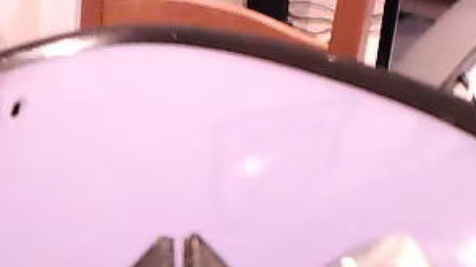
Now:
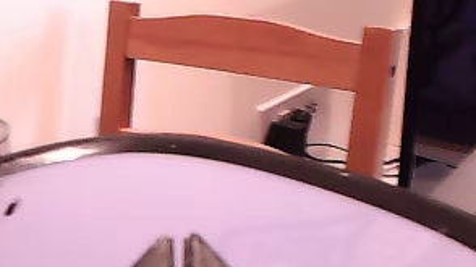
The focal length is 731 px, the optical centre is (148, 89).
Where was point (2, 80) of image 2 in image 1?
out of view
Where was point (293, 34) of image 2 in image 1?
out of view
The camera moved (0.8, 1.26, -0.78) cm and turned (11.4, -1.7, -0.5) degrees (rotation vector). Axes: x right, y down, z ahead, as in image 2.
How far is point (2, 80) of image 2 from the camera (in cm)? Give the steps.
Same point in image 1: out of view, so can't triangulate
Depth by eye ≈ 87.0 cm
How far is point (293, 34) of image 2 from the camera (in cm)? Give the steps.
Same point in image 1: out of view, so can't triangulate
Depth by eye ≈ 74.4 cm
